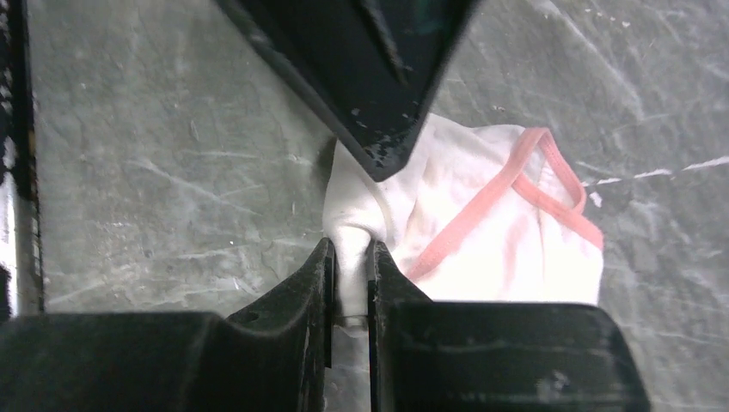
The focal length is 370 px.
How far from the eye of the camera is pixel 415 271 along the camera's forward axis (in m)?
0.16

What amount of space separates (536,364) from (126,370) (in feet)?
0.11

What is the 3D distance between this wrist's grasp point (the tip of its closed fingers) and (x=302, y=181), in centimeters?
4.0

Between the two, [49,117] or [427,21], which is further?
[49,117]

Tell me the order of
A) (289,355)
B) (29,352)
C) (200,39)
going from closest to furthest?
1. (29,352)
2. (289,355)
3. (200,39)

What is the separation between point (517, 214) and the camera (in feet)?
0.58

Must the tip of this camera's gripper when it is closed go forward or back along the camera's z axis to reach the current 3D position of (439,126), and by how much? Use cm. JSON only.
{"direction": "forward", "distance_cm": 3.5}

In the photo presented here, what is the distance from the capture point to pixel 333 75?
0.09m

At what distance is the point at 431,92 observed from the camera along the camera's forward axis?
0.343ft

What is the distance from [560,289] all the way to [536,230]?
29mm

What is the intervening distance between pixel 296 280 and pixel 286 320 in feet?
0.10

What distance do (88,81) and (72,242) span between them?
0.214ft

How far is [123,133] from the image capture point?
14.8 cm

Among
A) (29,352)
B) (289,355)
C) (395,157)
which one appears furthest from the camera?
(395,157)

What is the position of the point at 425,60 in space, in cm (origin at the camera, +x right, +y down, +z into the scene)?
(1.4, -3.7, 9.6)

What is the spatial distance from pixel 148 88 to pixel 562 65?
220mm

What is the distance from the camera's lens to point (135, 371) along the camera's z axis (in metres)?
0.03

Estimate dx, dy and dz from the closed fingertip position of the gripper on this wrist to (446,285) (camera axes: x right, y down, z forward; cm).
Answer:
(3.8, 1.6, 1.0)

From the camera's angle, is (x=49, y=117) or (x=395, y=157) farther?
(x=49, y=117)

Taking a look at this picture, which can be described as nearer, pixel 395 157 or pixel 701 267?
pixel 395 157

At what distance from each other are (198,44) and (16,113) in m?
0.07

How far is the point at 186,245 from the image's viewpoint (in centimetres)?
14.6

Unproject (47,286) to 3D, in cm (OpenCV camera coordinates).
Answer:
(-11.5, 2.9, 13.1)

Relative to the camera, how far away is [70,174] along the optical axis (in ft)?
0.46

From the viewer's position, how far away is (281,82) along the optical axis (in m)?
0.17

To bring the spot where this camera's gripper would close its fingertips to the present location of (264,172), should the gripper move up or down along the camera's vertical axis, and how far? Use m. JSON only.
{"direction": "up", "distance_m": 0.032}

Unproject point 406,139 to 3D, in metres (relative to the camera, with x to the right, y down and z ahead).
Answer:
(0.011, -0.020, 0.115)
